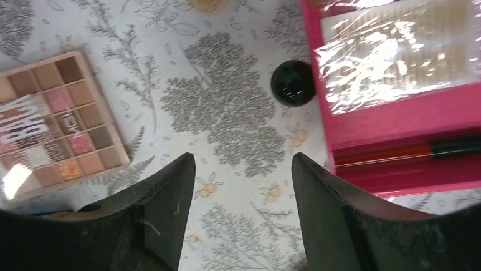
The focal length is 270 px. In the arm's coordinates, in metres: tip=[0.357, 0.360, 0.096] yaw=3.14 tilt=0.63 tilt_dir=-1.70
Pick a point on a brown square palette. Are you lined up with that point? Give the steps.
Brown square palette: at (46, 121)
Spot straight below the gripper: (235, 119)
Offset right in the image ≈ -0.156 m
Offset up in the image ≈ 0.005 m
Image right, in the arm's axes = (cos(yaw), sin(yaw)) = (cos(3.14), sin(3.14)) = (-1.000, 0.002)
Image up, in the arm's axes = (-sin(yaw), cos(yaw)) = (-0.002, -1.000)
Move = offset right × image right + offset up × image up = -0.156 × (-1.000, 0.002) + 0.005 × (-0.002, -1.000) = (0.156, -0.005) m
Target = tip + move = (0.357, 0.360) + (0.156, -0.005) = (0.513, 0.355) m
Distance to move = √(0.156² + (-0.005)²) = 0.156 m
Lined up (within 0.02 m)? 0.156 ≥ 0.02, so no
